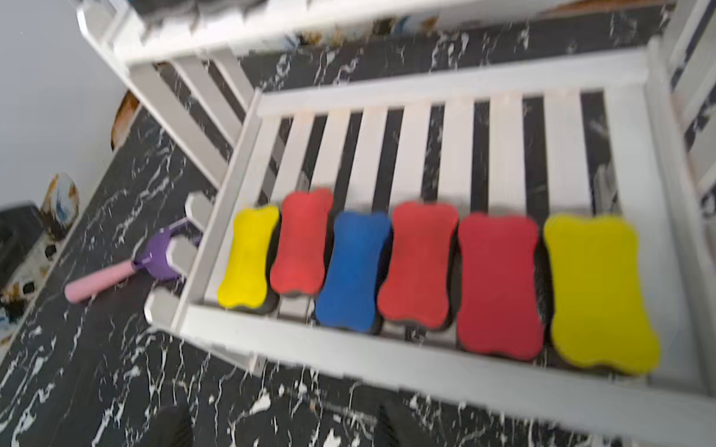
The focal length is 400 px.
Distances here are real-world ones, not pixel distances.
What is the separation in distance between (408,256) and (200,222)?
0.508 feet

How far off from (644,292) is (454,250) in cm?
8.7

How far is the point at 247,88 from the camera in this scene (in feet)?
1.112

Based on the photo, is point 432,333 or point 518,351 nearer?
point 518,351

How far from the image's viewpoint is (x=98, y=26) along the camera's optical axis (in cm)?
19.0

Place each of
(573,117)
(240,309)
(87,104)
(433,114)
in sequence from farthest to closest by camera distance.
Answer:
(87,104) → (433,114) → (573,117) → (240,309)

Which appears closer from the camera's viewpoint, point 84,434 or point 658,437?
point 658,437

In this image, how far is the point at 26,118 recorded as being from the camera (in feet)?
1.721

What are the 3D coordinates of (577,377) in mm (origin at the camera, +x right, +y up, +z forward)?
(94, -63, 201)

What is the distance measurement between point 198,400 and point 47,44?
57.9cm

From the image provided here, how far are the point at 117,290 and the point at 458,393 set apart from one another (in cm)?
44.8

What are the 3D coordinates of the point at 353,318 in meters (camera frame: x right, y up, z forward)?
(-0.005, -0.049, 0.229)

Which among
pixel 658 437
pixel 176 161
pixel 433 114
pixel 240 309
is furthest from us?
pixel 176 161

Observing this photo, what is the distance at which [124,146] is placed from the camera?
2.029 ft

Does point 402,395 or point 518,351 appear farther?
point 402,395

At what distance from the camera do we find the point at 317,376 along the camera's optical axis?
372mm

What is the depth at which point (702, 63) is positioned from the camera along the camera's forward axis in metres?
0.222

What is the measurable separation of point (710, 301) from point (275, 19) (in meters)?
0.221

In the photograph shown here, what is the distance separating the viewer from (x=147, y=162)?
0.581 m

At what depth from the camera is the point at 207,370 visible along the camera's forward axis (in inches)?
15.63

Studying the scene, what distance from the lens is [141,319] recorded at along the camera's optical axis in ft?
1.460

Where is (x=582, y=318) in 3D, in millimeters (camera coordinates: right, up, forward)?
(100, -40, 208)

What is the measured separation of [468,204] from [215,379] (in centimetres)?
29.4
